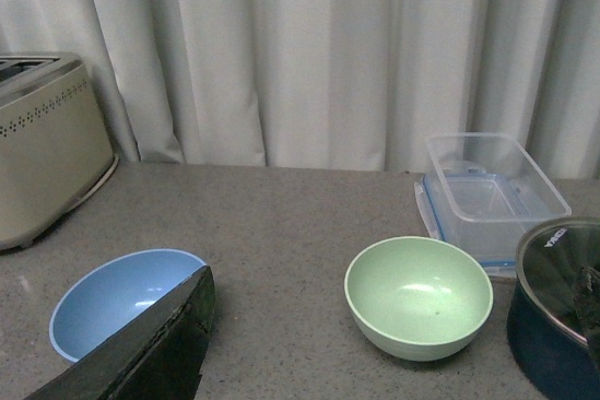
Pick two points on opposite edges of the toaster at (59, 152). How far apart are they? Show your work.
Physical size ≈ 22.2 cm
Edge pixels: (59, 54), (59, 218)
Size in the image = 218 - 54 = 164 px
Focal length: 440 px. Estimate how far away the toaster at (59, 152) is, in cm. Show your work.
Distance from the camera = focal length × physical size / size in the image = 440 × 22.2 / 164 = 59.6 cm
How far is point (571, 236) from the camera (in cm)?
39.3
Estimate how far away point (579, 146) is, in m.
0.653
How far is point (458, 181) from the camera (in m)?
0.656
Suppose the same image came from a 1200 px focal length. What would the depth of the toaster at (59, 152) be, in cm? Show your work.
Distance from the camera = focal length × physical size / size in the image = 1200 × 22.2 / 164 = 162.4 cm
